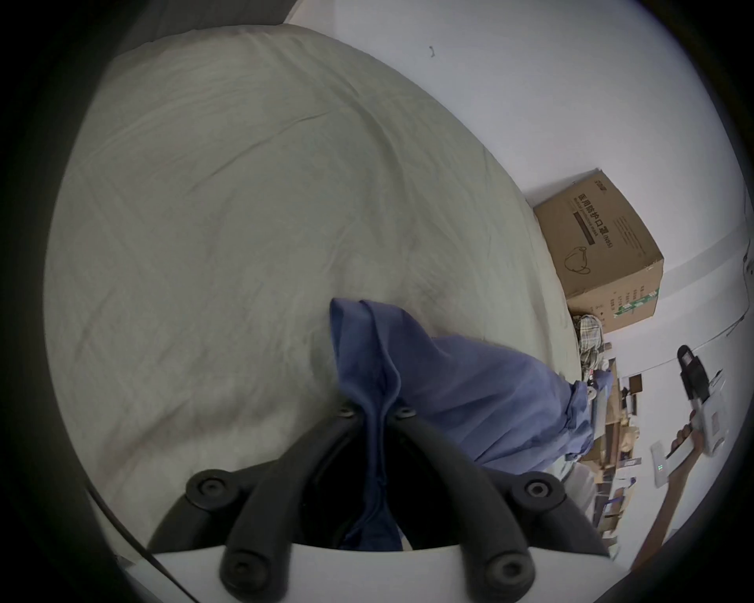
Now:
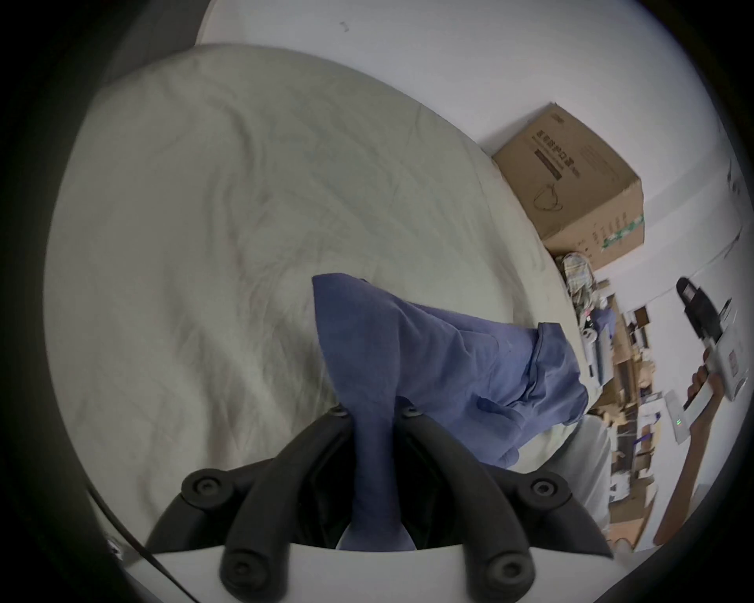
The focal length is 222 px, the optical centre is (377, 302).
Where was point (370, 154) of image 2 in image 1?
[472, 199]
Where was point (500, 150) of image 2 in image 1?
[542, 205]
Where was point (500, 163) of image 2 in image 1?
[540, 218]
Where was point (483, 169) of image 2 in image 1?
[530, 222]
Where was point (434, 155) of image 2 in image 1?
[504, 206]
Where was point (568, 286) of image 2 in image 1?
[580, 345]
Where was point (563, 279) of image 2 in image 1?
[577, 338]
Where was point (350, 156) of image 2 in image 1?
[462, 197]
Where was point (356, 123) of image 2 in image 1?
[456, 161]
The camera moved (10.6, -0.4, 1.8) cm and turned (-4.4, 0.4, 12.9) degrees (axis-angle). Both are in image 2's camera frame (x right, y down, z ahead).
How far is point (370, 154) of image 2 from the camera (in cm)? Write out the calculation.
Match in image 1: (472, 199)
Lens distortion: too large to triangulate
Estimated depth ≈ 25.1 cm
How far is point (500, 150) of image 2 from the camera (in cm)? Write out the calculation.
Match in image 1: (542, 205)
Lens distortion: too large to triangulate
Estimated depth ≈ 84.6 cm
